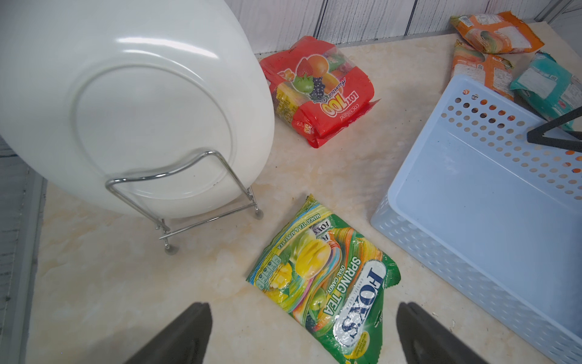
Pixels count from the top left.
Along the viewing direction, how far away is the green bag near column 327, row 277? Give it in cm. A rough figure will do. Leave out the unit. 24
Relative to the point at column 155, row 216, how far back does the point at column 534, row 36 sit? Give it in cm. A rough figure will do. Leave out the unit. 23
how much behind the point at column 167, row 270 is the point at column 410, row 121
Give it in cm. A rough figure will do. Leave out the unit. 12
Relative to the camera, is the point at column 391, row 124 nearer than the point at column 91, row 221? no
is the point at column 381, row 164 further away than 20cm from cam yes
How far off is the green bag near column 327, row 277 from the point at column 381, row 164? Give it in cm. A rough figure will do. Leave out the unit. 18
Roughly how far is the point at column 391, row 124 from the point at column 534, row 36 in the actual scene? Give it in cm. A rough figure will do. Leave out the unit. 41
